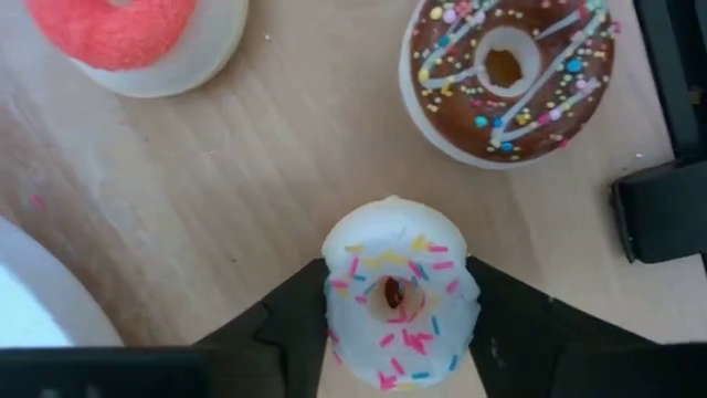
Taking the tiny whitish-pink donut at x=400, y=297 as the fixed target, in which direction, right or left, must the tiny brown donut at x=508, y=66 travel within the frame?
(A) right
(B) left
(B) left

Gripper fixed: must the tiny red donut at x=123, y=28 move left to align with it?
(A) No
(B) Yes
(A) No

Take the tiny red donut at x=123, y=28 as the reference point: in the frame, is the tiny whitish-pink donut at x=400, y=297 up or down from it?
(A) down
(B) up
(A) down

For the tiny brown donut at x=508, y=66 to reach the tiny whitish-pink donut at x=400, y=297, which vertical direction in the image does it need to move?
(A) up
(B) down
(B) down

